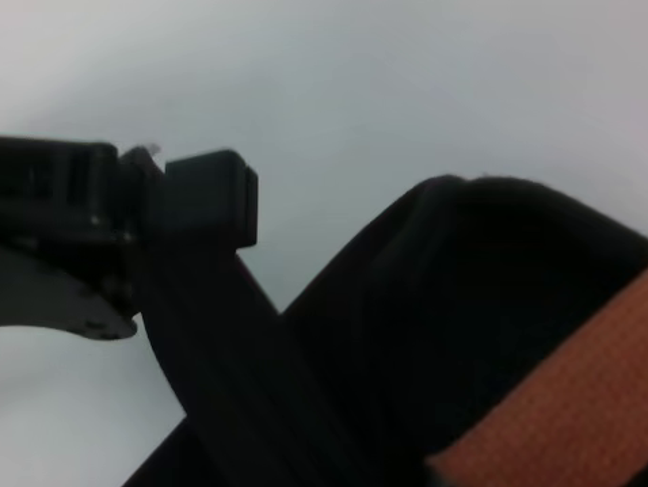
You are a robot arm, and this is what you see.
Depth reading at the spot at pixel (x=25, y=455)?

Roughly 12.8 in from the viewpoint.

Depth reading at the spot at pixel (x=77, y=14)?

Roughly 15.8 in from the viewpoint.

Depth reading at the spot at pixel (x=361, y=191)?

Roughly 13.4 in from the viewpoint.

